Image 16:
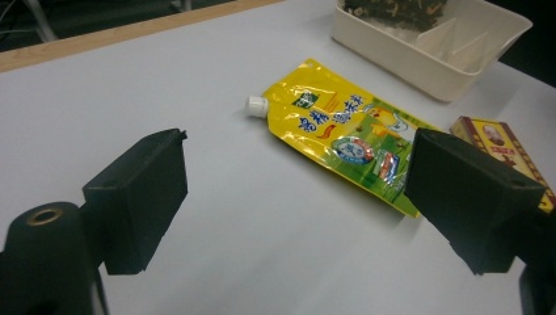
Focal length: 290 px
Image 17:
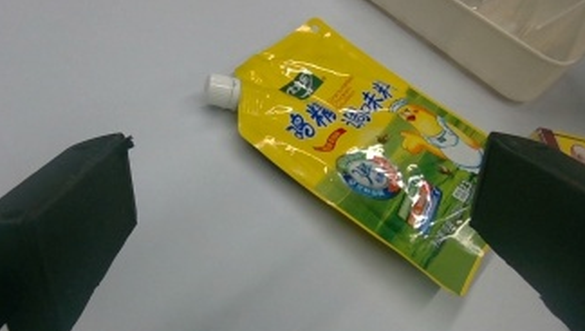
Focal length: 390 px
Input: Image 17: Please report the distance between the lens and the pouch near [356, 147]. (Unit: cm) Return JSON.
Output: {"result_cm": 26.0}
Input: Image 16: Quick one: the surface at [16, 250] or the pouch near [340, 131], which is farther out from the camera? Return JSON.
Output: {"result": "pouch near [340, 131]"}
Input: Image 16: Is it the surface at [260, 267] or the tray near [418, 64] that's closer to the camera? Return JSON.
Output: {"result": "surface at [260, 267]"}
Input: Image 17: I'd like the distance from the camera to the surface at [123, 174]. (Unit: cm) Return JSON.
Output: {"result_cm": 8.4}
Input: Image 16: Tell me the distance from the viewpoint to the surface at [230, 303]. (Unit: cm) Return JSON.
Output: {"result_cm": 19.1}
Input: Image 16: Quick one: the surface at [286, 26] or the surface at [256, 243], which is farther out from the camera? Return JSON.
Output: {"result": "surface at [286, 26]"}
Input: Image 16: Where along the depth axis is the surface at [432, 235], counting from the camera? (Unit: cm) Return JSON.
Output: {"result_cm": 25.0}
